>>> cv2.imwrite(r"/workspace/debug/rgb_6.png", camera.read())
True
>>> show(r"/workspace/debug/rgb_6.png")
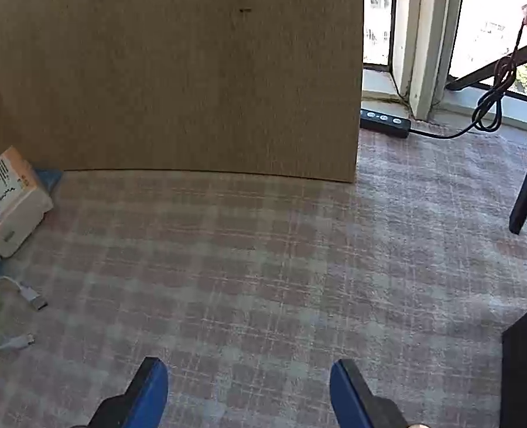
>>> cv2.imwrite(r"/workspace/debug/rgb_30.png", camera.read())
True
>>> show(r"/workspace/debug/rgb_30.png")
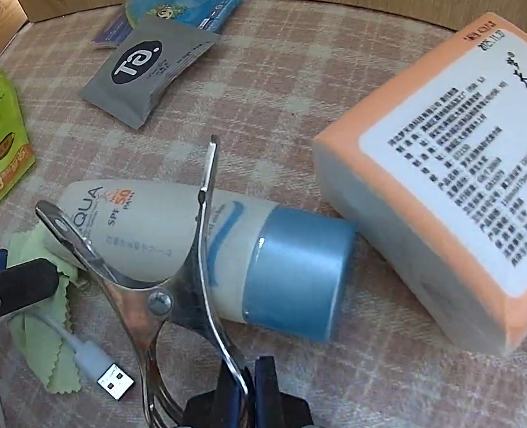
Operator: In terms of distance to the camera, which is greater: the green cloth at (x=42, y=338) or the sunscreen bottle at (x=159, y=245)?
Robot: green cloth
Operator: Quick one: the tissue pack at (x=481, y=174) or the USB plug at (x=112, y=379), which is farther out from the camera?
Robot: USB plug
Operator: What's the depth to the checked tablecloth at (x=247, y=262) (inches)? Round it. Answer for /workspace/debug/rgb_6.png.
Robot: 11
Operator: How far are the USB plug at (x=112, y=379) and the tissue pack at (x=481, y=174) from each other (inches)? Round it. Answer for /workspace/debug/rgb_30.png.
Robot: 6
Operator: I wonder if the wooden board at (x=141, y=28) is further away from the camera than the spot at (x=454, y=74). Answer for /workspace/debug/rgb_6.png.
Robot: nope
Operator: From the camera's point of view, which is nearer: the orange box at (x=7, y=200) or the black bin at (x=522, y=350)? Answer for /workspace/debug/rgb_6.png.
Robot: black bin
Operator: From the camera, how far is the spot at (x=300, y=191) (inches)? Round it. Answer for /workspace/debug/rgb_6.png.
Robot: 12
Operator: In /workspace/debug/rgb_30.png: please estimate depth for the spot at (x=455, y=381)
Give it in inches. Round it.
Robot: 4
